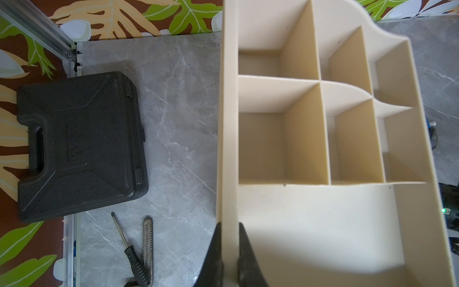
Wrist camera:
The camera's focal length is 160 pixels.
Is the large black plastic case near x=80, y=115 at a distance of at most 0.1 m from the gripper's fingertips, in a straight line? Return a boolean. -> false
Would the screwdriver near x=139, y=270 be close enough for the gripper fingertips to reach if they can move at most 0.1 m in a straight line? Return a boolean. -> false
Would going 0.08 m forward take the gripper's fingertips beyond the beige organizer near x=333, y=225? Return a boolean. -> true
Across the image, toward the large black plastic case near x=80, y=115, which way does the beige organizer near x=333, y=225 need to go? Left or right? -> left
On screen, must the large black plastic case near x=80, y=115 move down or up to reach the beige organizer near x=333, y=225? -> down
